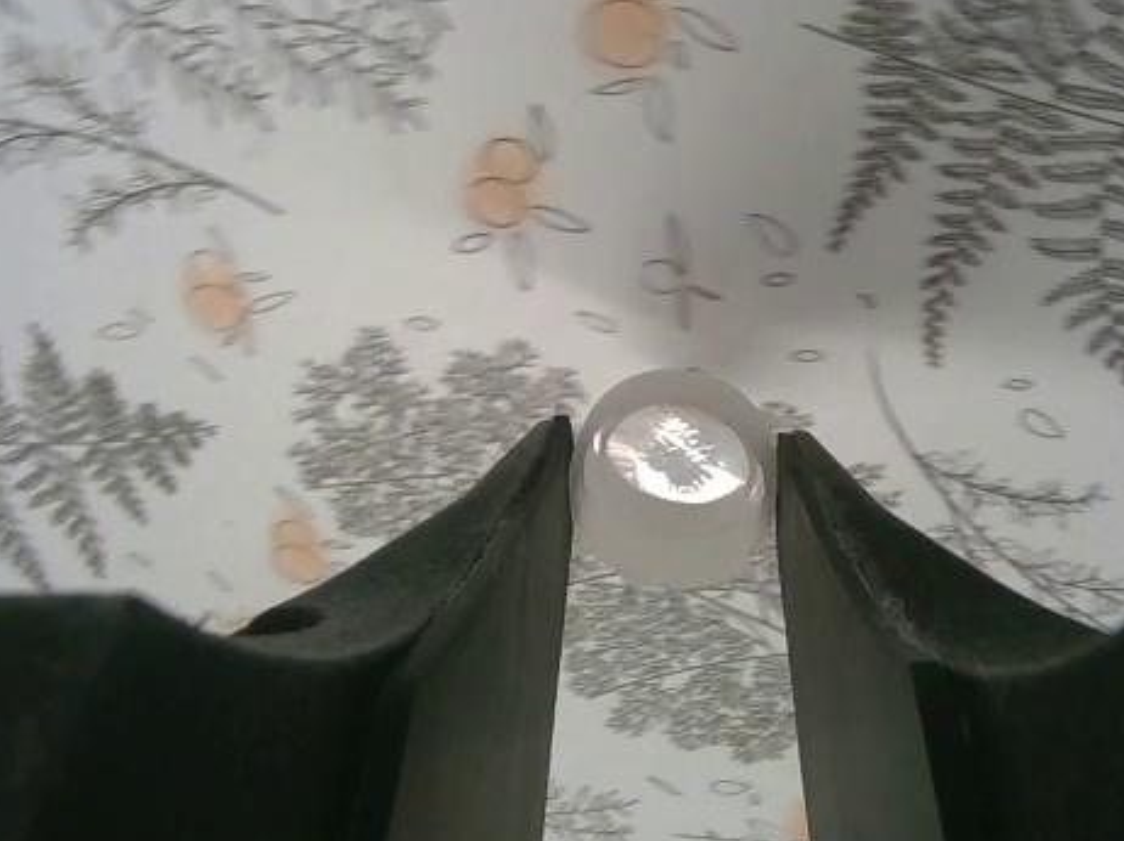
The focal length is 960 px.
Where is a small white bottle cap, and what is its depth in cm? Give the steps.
Location: (672, 453)
Endpoints: (672, 370), (672, 586)
Size in the image = 586 - 370 = 216 px
Actual size: about 3.3 cm
Depth = focal length * actual size / size in the image = 960 * 3.3 / 216 = 14.7 cm
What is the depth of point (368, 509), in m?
0.197
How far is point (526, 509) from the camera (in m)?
0.105
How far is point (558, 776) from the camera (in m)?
0.222
